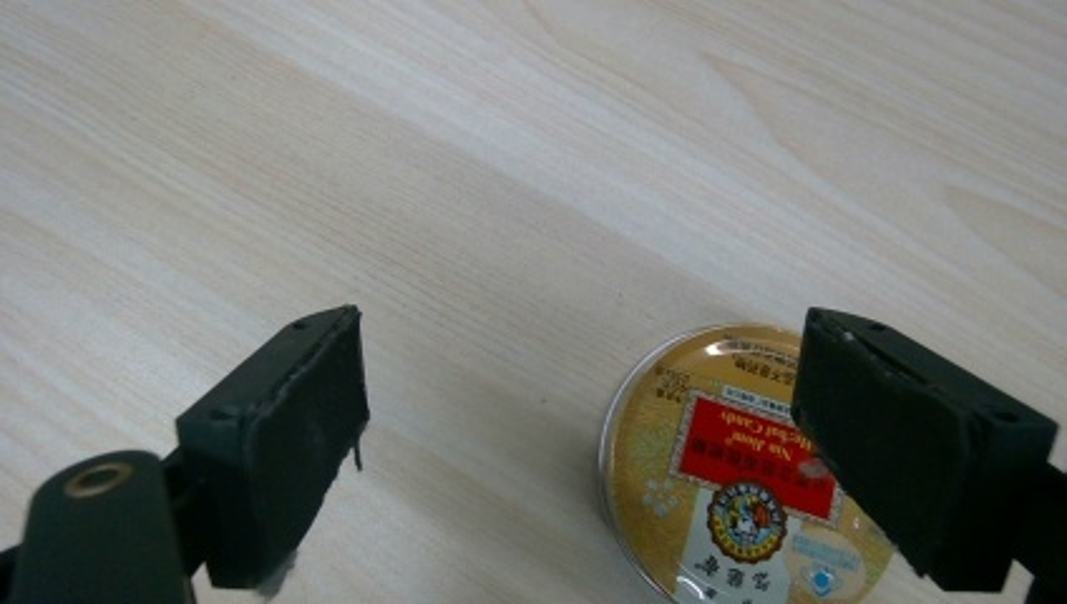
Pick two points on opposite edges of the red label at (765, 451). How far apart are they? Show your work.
Physical span ≈ 1.4 cm
Edges: (756, 482), (775, 422)
Apparent span = √((775 − 756)² + (482 − 422)²) = 63 px
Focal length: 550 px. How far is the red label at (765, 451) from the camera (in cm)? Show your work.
Depth = focal length × physical span / apparent span = 550 × 1.4 / 63 = 12.2 cm
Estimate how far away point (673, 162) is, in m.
0.166
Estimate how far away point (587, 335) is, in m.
0.153
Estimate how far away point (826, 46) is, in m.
0.177
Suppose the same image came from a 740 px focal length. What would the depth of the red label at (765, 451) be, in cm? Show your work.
Depth = focal length × physical span / apparent span = 740 × 1.4 / 63 = 16.4 cm
